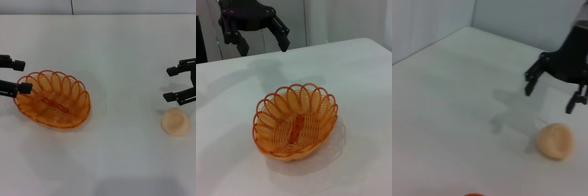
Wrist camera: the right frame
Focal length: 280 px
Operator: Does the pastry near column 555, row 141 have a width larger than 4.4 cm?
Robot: Yes.
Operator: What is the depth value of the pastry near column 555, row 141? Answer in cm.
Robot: 44.5
